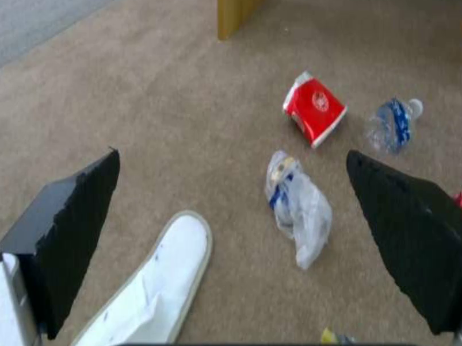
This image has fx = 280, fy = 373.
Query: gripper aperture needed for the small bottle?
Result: 0.085 m
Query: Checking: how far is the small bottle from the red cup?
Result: 0.142 m
